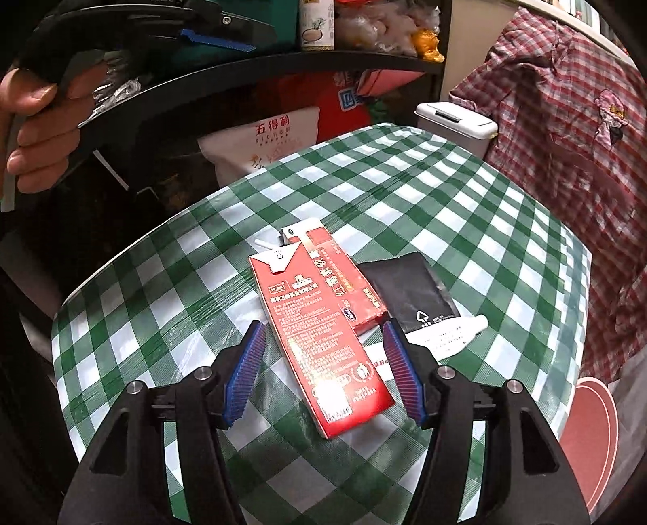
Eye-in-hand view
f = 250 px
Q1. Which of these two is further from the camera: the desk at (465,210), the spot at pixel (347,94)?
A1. spot at pixel (347,94)

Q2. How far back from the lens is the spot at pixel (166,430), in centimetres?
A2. 12.2

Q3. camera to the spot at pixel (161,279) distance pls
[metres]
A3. 0.203

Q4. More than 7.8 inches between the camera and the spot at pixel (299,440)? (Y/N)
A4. N

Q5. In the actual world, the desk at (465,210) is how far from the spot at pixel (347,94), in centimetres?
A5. 41.8

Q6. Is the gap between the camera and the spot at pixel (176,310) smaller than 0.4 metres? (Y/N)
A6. Y

